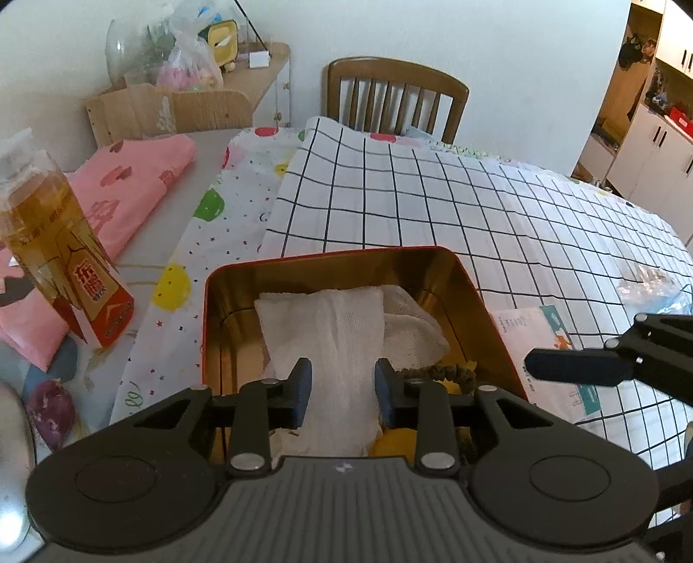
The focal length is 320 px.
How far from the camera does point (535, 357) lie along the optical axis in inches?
5.75

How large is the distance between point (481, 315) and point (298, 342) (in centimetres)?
12.5

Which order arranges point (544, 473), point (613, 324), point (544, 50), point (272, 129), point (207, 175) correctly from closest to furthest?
point (544, 473)
point (613, 324)
point (207, 175)
point (272, 129)
point (544, 50)

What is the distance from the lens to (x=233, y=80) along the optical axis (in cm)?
60.7

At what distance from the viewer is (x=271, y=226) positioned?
1.050 ft

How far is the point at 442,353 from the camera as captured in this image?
23.2 centimetres

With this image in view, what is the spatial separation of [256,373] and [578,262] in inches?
15.90

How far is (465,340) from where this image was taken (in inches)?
9.10

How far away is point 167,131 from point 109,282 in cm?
37.6

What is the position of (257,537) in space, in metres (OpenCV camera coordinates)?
(-0.014, 0.040, 0.040)

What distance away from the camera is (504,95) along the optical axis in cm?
95.5

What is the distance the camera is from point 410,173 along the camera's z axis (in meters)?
0.42

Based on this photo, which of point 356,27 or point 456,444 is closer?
point 456,444

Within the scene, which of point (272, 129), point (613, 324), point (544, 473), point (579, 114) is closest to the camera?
point (544, 473)

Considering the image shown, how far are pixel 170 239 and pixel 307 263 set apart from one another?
0.600ft

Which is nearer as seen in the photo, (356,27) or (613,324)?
(613,324)

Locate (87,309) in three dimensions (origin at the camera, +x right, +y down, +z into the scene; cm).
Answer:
(-19.4, 1.5, 19.0)

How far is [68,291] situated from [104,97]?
1.570ft

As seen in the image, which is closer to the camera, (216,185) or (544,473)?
(544,473)

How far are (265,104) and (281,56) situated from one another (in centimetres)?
37.0

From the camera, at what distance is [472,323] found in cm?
22.0

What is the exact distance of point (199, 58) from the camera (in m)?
0.47

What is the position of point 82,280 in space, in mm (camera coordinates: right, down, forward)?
(-189, -6, 179)
